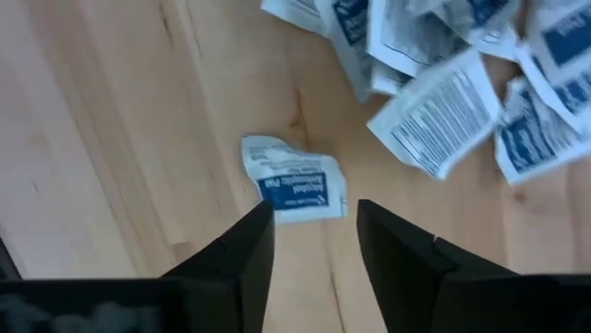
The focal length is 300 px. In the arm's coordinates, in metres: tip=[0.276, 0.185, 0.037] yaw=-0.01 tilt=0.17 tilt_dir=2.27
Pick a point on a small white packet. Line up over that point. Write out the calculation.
Small white packet: at (296, 177)
Where the gripper would land: (325, 182)
Error right in the image ≈ -0.014 m
Error up in the image ≈ 0.002 m
Image right, in the arm's axes = (cos(yaw), sin(yaw)) = (cos(-0.01), sin(-0.01)) = (1.000, -0.010)
Image up, in the arm's axes = (-sin(yaw), cos(yaw)) = (0.010, 1.000)
Move = error right · image right + error up · image up = -0.014 · (1.000, -0.010) + 0.002 · (0.010, 1.000) = (-0.014, 0.002) m
New position = tip + move = (0.276, 0.185) + (-0.014, 0.002) = (0.262, 0.187) m
Length of the move = √((-0.014)² + 0.002²) = 0.014 m
Already lined up (within 0.02 m)? 0.014 < 0.02, so yes
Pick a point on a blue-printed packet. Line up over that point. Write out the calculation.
Blue-printed packet: at (538, 143)
Where the gripper would land: (325, 182)
Error right in the image ≈ 0.102 m
Error up in the image ≈ 0.021 m
Image right, in the arm's axes = (cos(yaw), sin(yaw)) = (cos(-0.01), sin(-0.01)) = (1.000, -0.010)
Image up, in the arm's axes = (-sin(yaw), cos(yaw)) = (0.010, 1.000)
Move = error right · image right + error up · image up = 0.102 · (1.000, -0.010) + 0.021 · (0.010, 1.000) = (0.102, 0.020) m
New position = tip + move = (0.276, 0.185) + (0.102, 0.020) = (0.378, 0.205) m
Length of the move = √(0.102² + 0.020²) = 0.104 m
Already lined up (within 0.02 m)? 0.104 ≥ 0.02, so no
